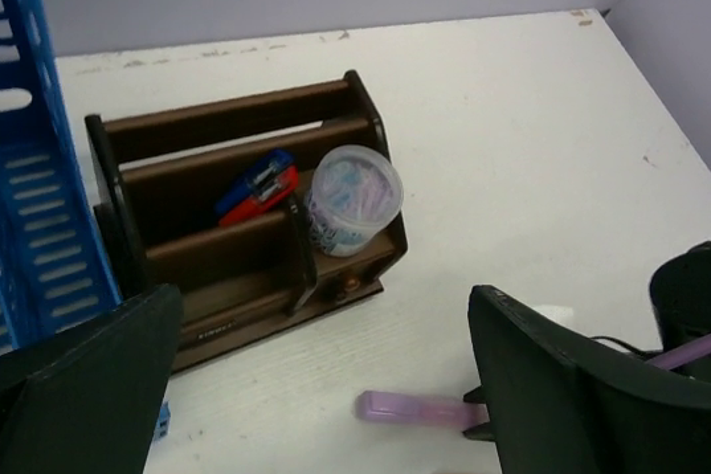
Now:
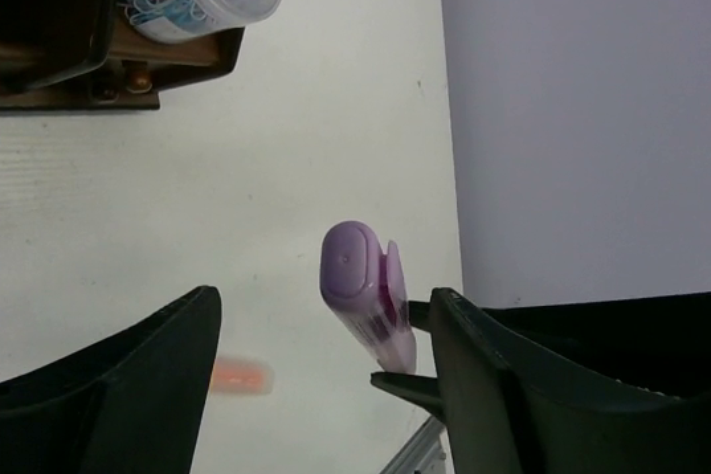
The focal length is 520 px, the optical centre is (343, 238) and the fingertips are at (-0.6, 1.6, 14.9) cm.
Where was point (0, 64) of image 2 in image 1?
[277, 303]
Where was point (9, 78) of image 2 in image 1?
[285, 308]
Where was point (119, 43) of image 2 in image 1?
[324, 268]
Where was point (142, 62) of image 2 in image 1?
[348, 270]
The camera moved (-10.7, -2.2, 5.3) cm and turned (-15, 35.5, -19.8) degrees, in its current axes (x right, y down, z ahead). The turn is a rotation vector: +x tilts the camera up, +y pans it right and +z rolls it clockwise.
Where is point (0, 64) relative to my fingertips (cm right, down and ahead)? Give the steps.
Same point in image 1: (277, 303)
Lens distortion: small
With the camera's turn undone = (277, 303) rotated by (15, -35.5, 19.8) degrees = (-134, 54)
Disparity in x = -134 - 0 = -134 px
Pixels from centre = -134 - 343 = -477 px
Depth = (focal length × move right - pixels from centre × move ahead) / disparity = (520 × (-10.7) - (-477) × 5.3) / (-134) = (-5564 - (-2528.1)) / (-134) = -3035.9 / (-134) = 22.7 cm
Right of the camera ≈ -15.3 cm
Down from the camera ≈ -7.7 cm
From the fingertips = (right, down, depth) - fingertips = (-15.3, -7.7, 22.7) - (-0.6, 1.6, 14.9) = (-14.7, -9.3, 7.8) cm
Is that point where the fingertips would close? no
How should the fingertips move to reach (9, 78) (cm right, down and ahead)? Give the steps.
Same point in image 1: (285, 308)
Lens distortion: small
With the camera's turn undone = (285, 308) rotated by (15, -35.5, 19.8) degrees = (-121, 66)
Disparity in x = -121 - 9 = -130 px
Pixels from centre = -121 - 343 = -464 px
Depth = (focal length × move right - pixels from centre × move ahead) / disparity = (520 × (-10.7) - (-464) × 5.3) / (-130) = (-5564 - (-2459.2)) / (-130) = -3104.8 / (-130) = 23.9 cm
Right of the camera ≈ -15.6 cm
Down from the camera ≈ -7.4 cm
From the fingertips = (right, down, depth) - fingertips = (-15.6, -7.4, 23.9) - (-0.6, 1.6, 14.9) = (-15.0, -9.0, 9.0) cm
Is that point where the fingertips would close? no
